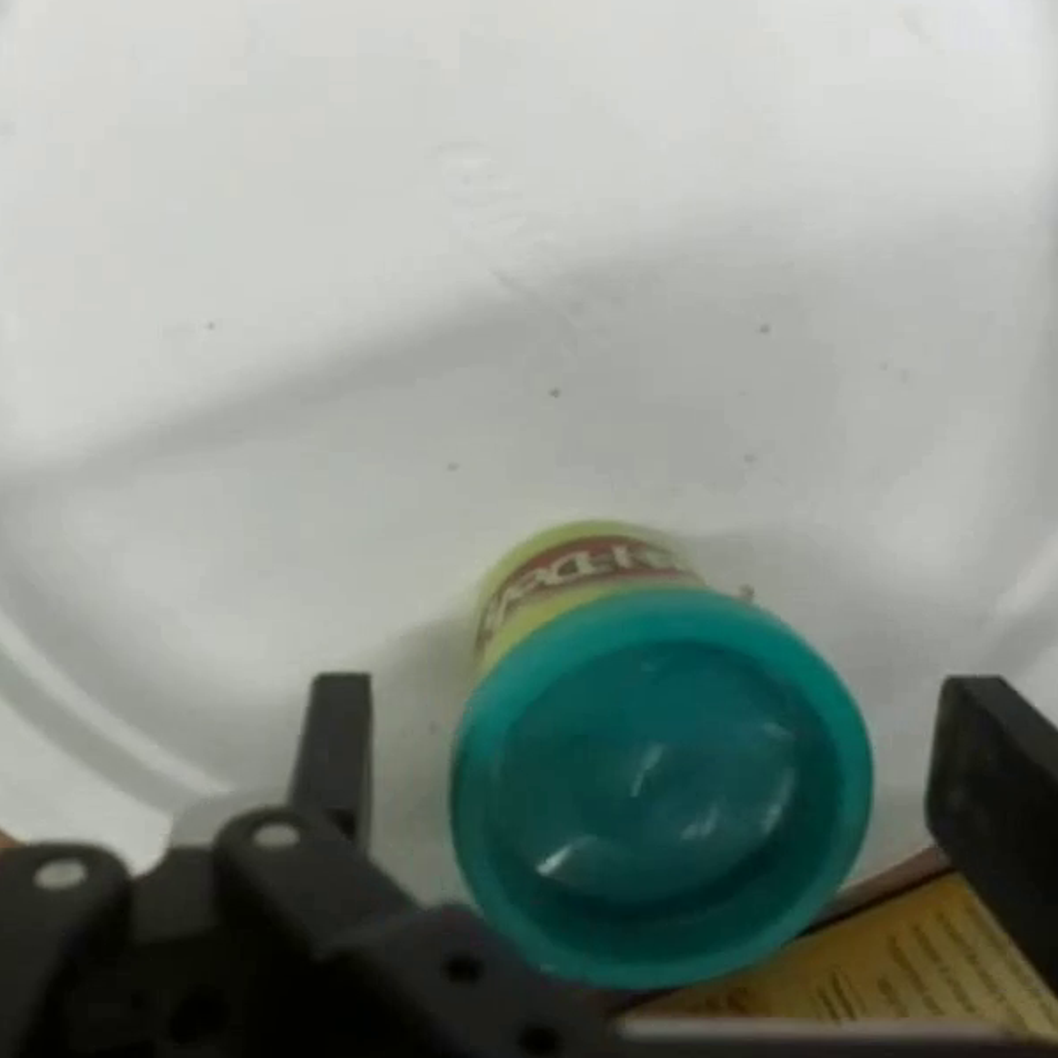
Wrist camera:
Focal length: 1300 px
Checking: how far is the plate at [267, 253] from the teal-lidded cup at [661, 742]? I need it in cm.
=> About 8.7 centimetres
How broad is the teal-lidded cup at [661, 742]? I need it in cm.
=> About 4.9 centimetres
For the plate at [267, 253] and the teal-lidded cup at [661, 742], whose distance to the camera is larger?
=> The plate
